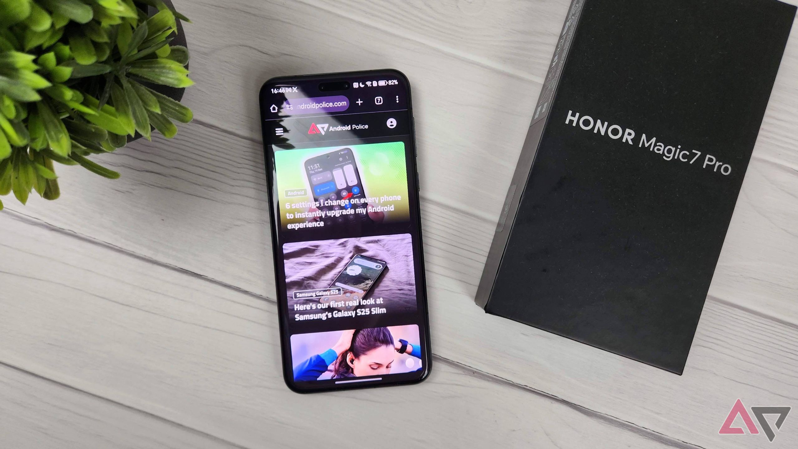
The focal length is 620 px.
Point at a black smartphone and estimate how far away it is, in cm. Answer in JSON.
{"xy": [346, 230], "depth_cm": 33.3}
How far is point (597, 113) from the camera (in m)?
0.296
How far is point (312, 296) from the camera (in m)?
0.335
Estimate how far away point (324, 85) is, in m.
0.327
